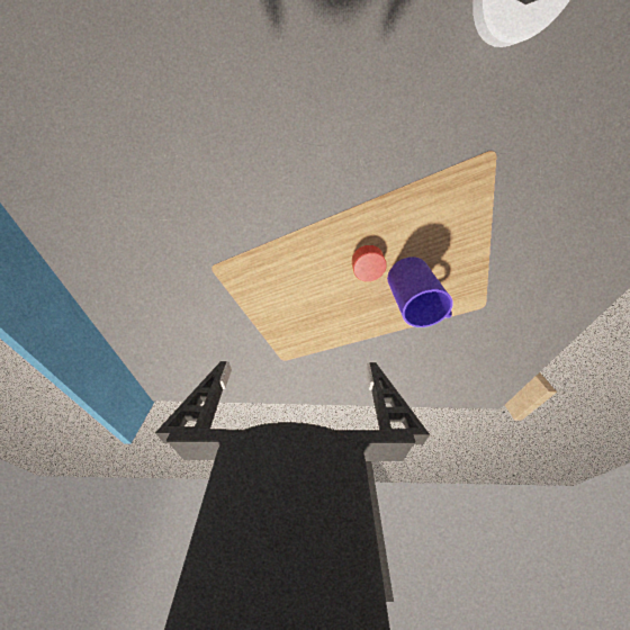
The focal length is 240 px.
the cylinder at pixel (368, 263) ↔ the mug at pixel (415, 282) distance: 7.9 centimeters.
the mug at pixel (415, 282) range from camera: 35.5 centimeters.
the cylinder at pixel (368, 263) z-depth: 38.5 centimeters.
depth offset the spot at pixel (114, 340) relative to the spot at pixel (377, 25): 30.7 centimeters.
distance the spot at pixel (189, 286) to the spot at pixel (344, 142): 35.9 centimeters.
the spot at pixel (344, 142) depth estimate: 30.8 centimeters.
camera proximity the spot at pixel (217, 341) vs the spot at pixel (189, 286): The spot at pixel (189, 286).
